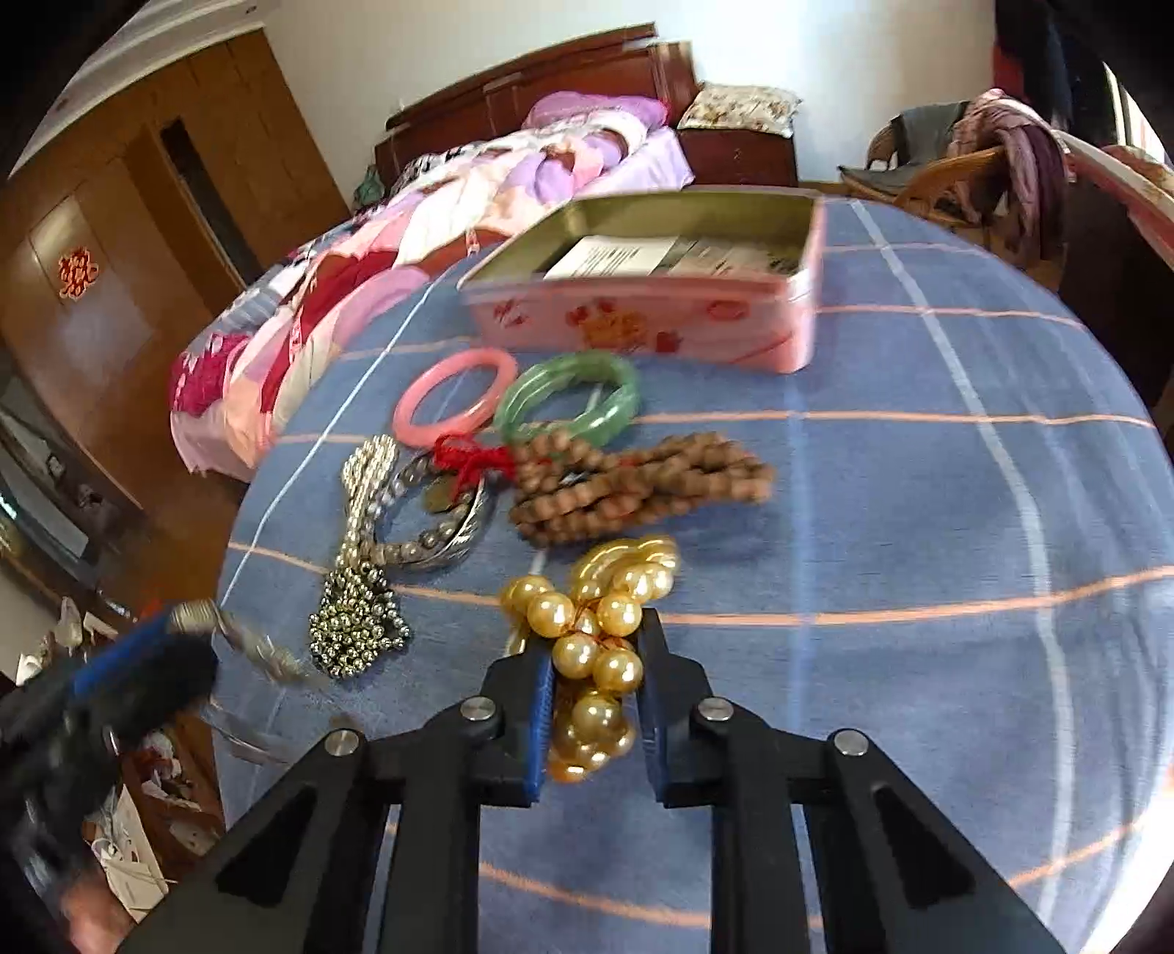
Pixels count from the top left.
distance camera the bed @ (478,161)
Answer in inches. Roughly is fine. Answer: 47in
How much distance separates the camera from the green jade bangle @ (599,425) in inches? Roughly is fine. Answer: 7in
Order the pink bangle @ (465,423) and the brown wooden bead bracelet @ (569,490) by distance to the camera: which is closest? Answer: the brown wooden bead bracelet
